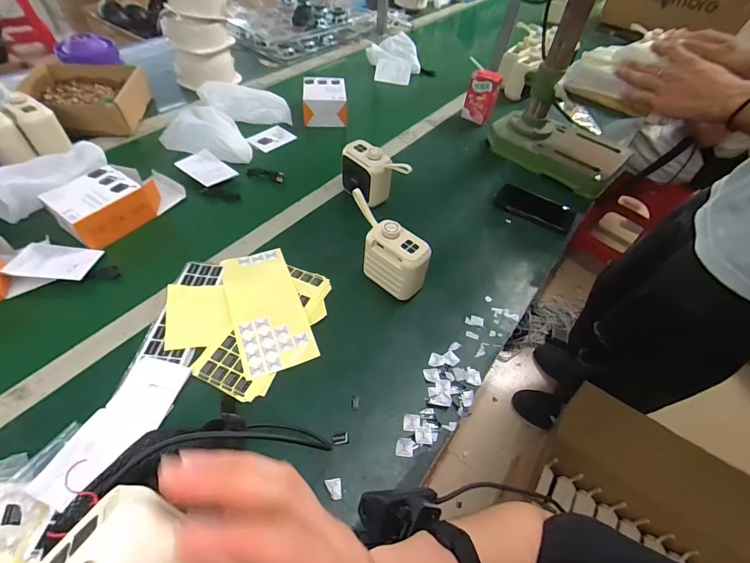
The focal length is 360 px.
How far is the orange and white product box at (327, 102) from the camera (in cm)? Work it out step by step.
Edges: (324, 77), (324, 127)
True size ≈ 11.9 cm
Size in the image = 127 - 77 = 50 px
Distance from the camera = focal length * true size / size in the image = 360 * 11.9 / 50 = 85.7 cm
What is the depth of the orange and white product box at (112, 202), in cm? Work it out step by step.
Edges: (39, 197), (185, 195)
True size ≈ 24.4 cm
Size in the image = sqrt((185 - 39)^2 + (197 - 195)^2) = 146 px
Distance from the camera = focal length * true size / size in the image = 360 * 24.4 / 146 = 60.2 cm
